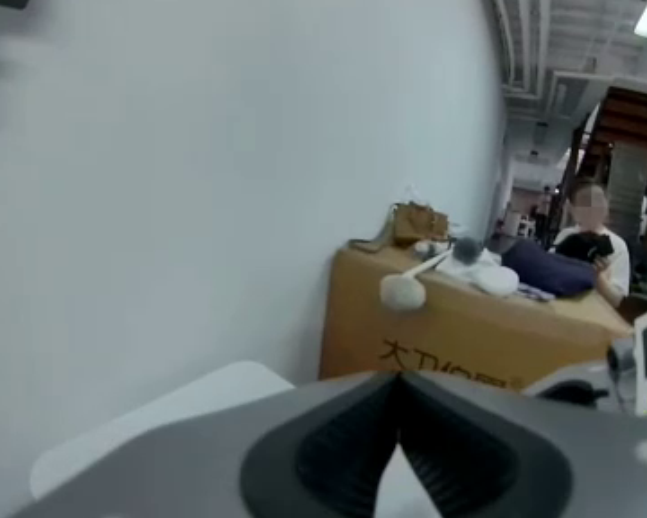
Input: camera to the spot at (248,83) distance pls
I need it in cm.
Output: 48.2 centimeters.
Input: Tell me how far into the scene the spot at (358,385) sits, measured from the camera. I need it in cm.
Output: 9.7 centimeters.
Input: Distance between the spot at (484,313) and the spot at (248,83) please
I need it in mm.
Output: 718 millimeters.
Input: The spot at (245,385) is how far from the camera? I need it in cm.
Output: 46.2 centimeters.
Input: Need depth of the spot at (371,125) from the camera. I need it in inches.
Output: 32.0 inches.
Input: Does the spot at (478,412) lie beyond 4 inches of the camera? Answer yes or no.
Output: No.
